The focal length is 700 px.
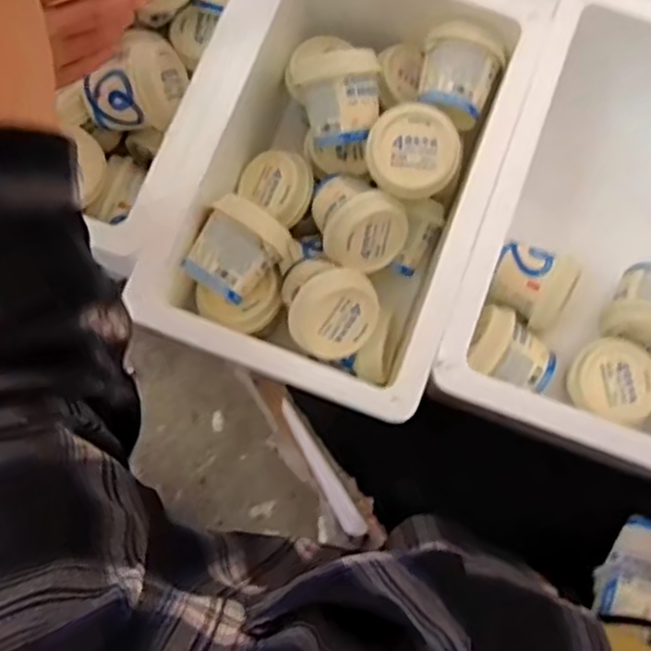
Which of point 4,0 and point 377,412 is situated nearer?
point 4,0

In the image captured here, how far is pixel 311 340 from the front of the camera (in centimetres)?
52.8

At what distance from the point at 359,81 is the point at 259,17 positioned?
3.66 inches

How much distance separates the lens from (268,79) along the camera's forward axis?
0.58 m

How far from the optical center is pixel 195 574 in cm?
31.3

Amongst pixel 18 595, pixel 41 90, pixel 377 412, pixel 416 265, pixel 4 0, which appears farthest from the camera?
pixel 416 265

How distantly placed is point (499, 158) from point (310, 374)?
0.692ft

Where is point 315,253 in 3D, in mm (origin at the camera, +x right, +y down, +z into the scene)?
(-8, -62, 582)

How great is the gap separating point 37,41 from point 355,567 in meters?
0.28

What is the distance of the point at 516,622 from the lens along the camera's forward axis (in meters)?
0.31

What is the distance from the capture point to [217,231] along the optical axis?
0.52 m

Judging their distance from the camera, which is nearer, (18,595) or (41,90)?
(18,595)

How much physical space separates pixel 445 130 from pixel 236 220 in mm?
172

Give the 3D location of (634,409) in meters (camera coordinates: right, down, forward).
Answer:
(0.248, 0.066, 0.554)

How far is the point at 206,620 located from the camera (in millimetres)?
251

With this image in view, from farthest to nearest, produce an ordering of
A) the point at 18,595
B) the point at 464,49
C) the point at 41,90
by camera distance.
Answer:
the point at 464,49 > the point at 41,90 > the point at 18,595

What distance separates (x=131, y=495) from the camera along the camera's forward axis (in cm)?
30.5

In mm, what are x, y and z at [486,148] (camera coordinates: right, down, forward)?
(121, -133, 508)

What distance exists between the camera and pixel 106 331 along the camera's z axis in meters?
0.36

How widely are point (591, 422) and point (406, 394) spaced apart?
12.9 centimetres

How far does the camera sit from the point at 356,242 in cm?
54.2

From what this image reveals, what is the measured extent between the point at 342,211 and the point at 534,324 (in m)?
0.19
